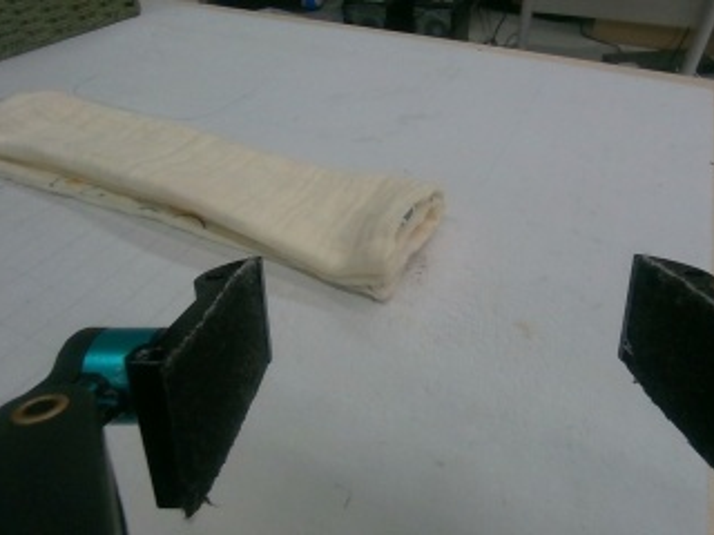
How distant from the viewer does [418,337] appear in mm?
198

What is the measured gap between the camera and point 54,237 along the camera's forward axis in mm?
263

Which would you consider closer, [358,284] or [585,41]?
[358,284]

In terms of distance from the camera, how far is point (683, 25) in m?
1.518

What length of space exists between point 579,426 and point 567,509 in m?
0.030

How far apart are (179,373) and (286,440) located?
4.21 inches

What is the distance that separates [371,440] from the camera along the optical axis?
166 mm

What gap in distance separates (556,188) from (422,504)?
0.637 ft

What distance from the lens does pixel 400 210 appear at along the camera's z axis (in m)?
0.205

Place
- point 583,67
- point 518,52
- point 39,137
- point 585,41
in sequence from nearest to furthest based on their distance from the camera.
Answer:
point 39,137, point 583,67, point 518,52, point 585,41

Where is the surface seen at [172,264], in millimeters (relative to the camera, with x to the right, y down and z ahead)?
(-88, -2, 241)

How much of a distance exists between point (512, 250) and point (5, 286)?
0.240 m

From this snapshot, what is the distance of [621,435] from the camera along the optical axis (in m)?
0.160

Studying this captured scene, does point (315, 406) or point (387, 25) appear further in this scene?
point (387, 25)

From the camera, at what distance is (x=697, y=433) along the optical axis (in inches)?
3.03

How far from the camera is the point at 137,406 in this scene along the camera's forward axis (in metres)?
0.070

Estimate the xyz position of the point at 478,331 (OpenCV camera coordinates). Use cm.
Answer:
(5.1, 2.6, 19.8)

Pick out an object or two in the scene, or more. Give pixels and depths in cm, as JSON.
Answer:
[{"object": "cloth", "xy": [224, 195], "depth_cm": 24.7}]
